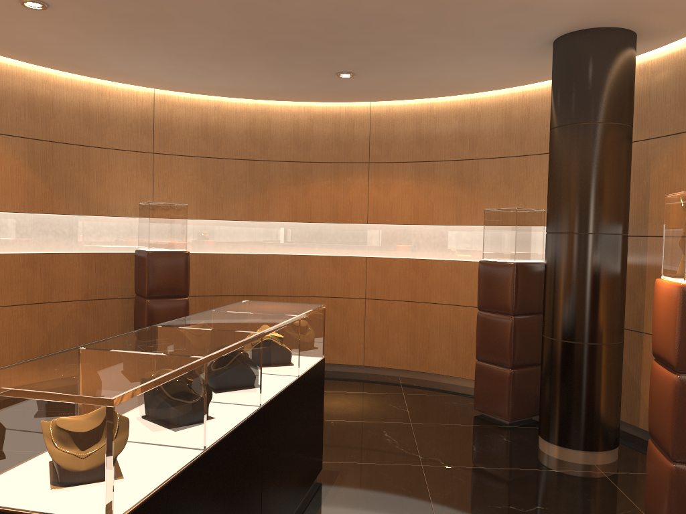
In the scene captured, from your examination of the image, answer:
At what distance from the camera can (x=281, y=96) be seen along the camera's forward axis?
6949 millimetres

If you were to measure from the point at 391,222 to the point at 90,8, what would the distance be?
400cm

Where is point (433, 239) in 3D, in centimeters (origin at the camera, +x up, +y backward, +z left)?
(20, -697, -107)

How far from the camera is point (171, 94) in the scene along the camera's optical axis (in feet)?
22.7

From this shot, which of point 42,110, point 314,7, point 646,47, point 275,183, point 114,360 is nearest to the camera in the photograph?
point 114,360

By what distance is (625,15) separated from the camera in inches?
165

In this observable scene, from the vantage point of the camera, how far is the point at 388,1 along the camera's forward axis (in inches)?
159

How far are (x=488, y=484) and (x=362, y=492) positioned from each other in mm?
905

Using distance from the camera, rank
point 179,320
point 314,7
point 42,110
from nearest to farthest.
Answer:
point 179,320 → point 314,7 → point 42,110

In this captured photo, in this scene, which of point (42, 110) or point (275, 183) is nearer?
point (42, 110)

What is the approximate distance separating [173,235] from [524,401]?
3.85 metres

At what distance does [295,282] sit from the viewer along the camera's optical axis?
7380 millimetres

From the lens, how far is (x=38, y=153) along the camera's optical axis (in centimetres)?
601

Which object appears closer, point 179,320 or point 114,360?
point 114,360

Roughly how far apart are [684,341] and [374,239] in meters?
4.38

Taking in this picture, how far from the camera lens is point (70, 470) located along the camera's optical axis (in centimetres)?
177

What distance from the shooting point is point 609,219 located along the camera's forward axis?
4479mm

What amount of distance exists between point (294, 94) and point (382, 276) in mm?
2378

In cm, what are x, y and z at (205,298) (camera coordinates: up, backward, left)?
(-50, -718, 166)

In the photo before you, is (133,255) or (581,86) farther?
(133,255)

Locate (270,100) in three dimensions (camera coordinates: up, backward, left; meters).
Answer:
(1.91, -7.27, 0.89)

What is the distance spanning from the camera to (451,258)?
6.86m

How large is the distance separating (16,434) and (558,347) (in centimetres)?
391
